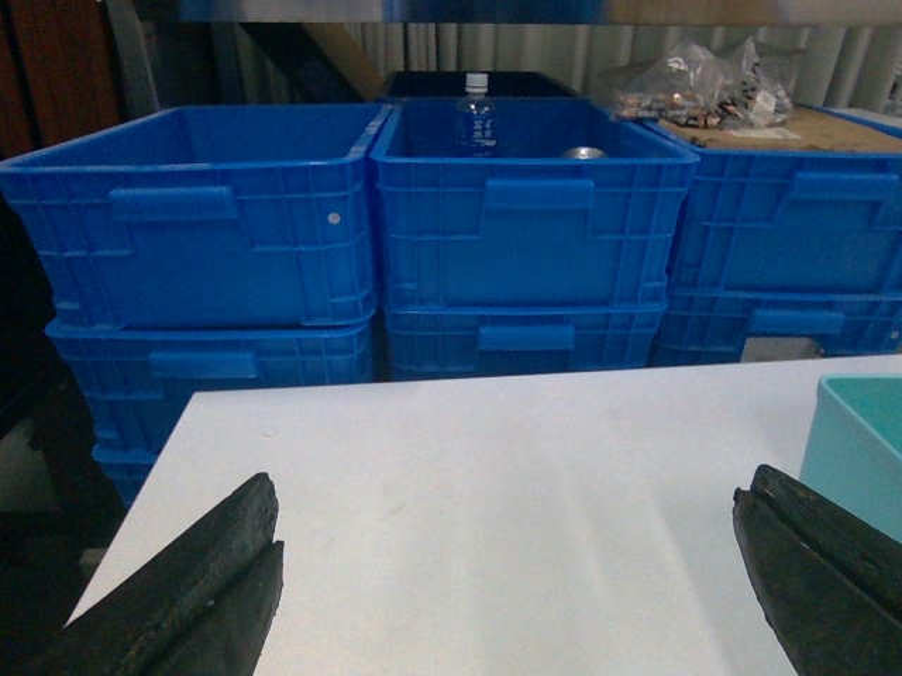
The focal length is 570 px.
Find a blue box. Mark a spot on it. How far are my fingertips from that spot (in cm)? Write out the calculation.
Where the fingertips would meet: at (512, 481), depth: about 10.0 cm
Blue box: at (527, 226), depth: about 56.2 cm
Ahead = object depth - fingertip depth = 56.2 - 10.0 = 46.2 cm
Right of the fingertips: about 5.5 cm
Down from the fingertips: about -14.7 cm
Total distance = sqrt(ahead^2 + right^2 + down^2) = sqrt(46.2^2 + 5.5^2 + (-14.7)^2) = 48.8 cm
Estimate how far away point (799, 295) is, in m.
0.655
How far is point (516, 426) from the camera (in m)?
0.520
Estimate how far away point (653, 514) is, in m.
0.428
